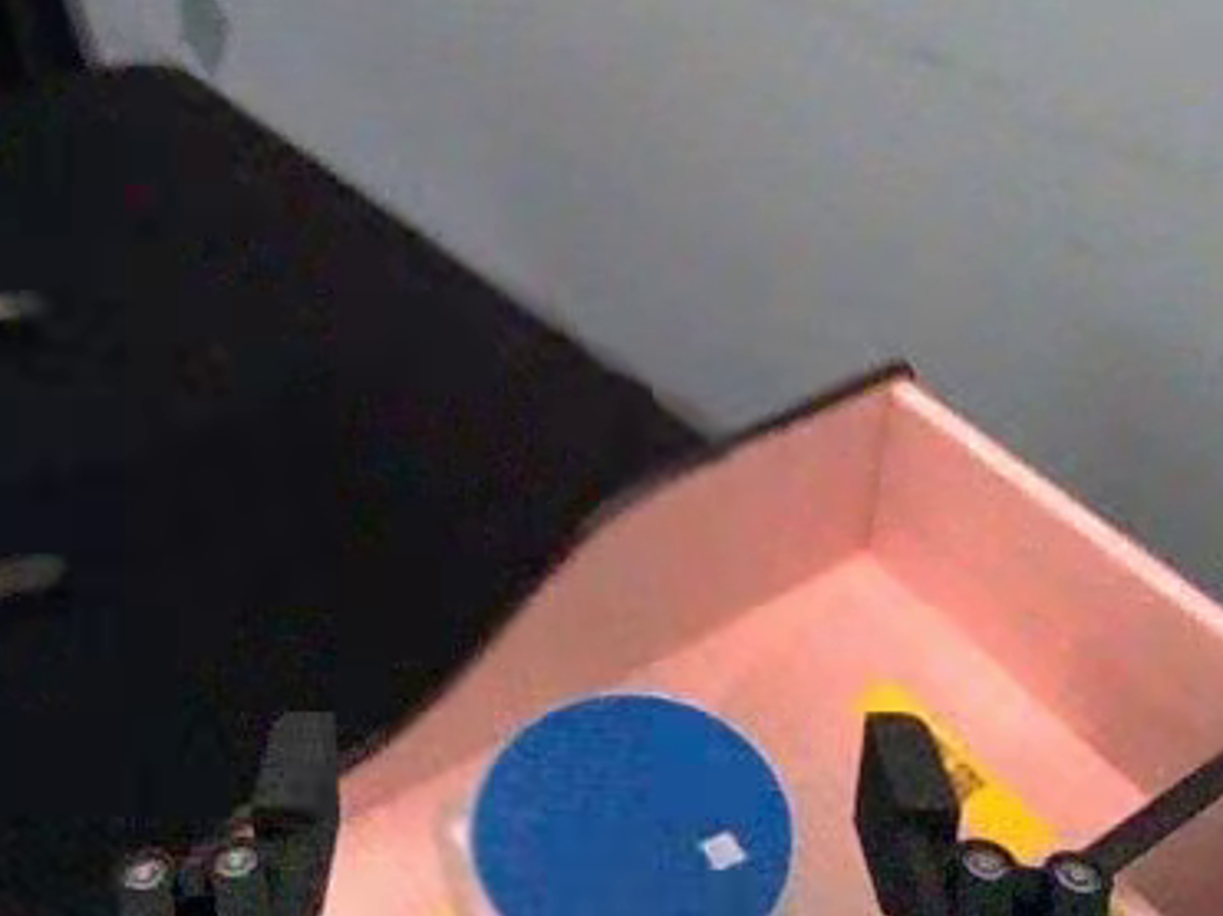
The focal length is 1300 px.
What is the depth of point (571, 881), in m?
0.200
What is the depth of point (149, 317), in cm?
57.8
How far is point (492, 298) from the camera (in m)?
0.578
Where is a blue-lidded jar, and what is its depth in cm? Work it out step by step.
Location: (631, 838)
Edges: (469, 838), (792, 838)
Apparent size = 792 - 469 = 323 px
Actual size ~ 5.1 cm
Depth = focal length * actual size / apparent size = 1300 * 5.1 / 323 = 20.5 cm
